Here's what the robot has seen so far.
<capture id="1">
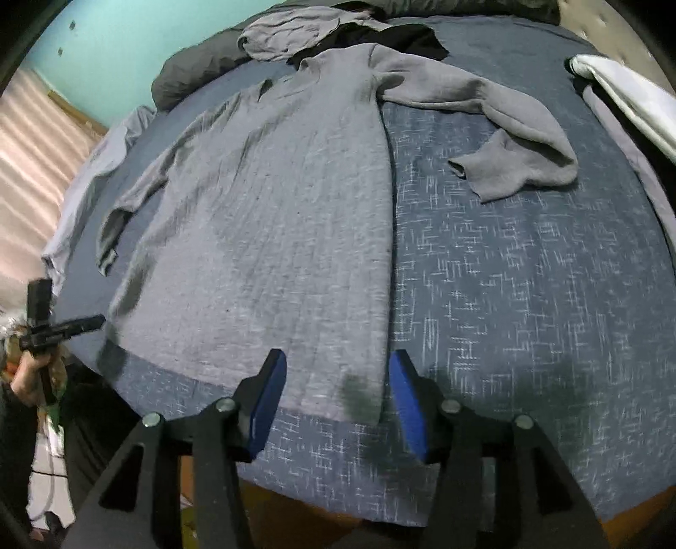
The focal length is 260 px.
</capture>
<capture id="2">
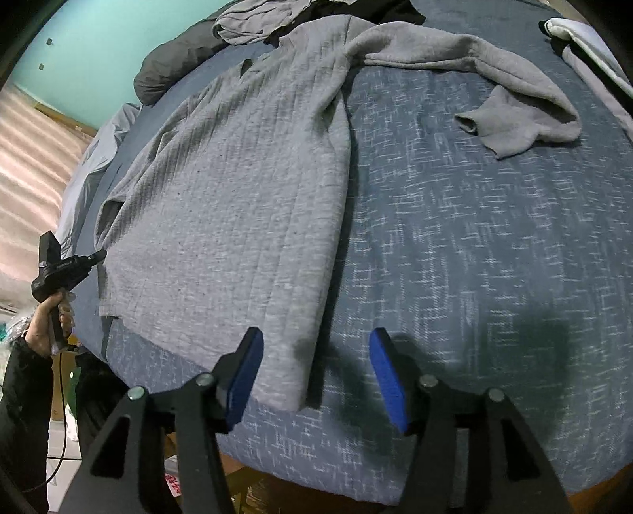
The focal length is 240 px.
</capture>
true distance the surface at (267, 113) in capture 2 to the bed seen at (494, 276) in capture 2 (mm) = 289
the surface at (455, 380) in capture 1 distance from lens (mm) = 140
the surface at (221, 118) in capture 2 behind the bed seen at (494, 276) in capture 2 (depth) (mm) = 185
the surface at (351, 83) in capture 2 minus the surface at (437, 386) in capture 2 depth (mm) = 155
